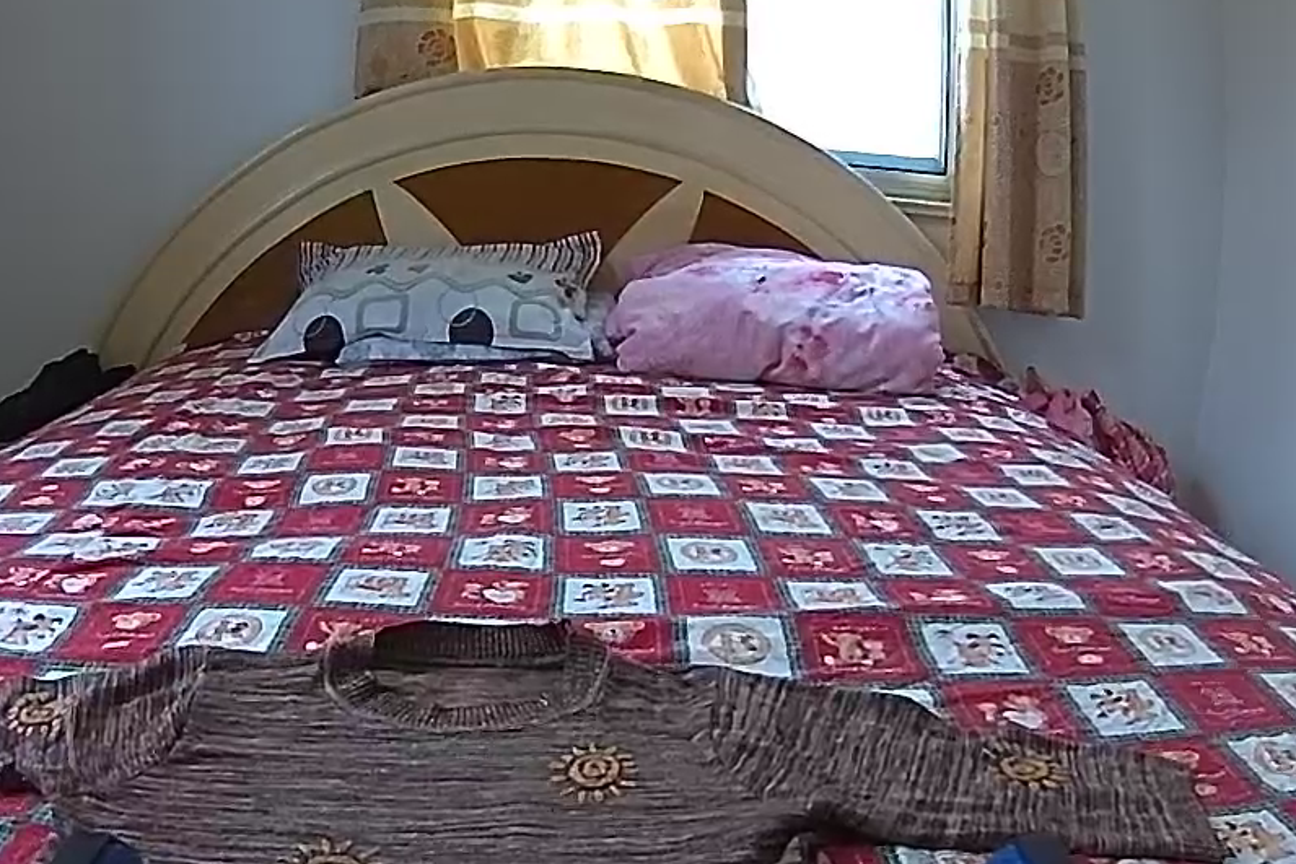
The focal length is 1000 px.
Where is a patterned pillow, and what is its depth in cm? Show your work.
Position in the image: (443, 305)
Edges: (291, 305), (589, 299)
Size in the image = sqrt((589 - 291)^2 + (305 - 299)^2) = 298 px
Physical size ≈ 53.9 cm
Distance from the camera = focal length * physical size / size in the image = 1000 * 53.9 / 298 = 180.9 cm
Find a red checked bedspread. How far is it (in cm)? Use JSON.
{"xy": [875, 508], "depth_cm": 100.8}
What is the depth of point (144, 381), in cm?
165.6
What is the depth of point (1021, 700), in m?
0.638
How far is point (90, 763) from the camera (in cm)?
54.7
